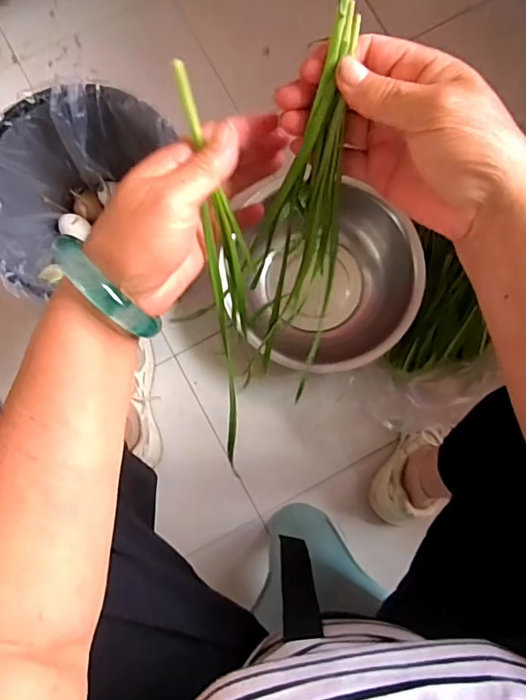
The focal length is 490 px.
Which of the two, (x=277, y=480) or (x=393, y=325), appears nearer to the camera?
(x=393, y=325)

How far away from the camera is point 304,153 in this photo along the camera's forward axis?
275 millimetres

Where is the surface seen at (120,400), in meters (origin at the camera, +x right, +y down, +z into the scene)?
(-0.083, 0.029, 0.285)

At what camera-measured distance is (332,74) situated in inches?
9.94

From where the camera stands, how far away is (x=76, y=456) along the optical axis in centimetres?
26.4

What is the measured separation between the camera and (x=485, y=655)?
0.272 meters

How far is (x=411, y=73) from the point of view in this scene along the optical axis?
25.1 centimetres

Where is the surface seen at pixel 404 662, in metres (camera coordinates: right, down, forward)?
(0.077, 0.170, 0.267)

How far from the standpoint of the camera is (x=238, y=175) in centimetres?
31.8

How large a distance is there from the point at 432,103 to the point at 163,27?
32.97 inches

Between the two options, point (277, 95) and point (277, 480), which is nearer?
point (277, 95)

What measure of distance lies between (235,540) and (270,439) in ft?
0.572

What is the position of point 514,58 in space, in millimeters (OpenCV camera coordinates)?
(452, -525, 884)

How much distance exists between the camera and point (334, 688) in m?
0.257

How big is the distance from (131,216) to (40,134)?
480 millimetres

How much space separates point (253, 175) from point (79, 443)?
20.3 cm

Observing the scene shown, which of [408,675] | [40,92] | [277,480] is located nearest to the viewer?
[408,675]

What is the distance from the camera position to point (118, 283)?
0.832 ft

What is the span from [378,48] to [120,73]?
78.2 cm

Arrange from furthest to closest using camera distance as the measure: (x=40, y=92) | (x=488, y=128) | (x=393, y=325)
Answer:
(x=393, y=325), (x=40, y=92), (x=488, y=128)

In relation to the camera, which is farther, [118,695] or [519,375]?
[118,695]

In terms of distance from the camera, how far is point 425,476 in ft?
2.296

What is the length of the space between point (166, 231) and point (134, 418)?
53.1cm
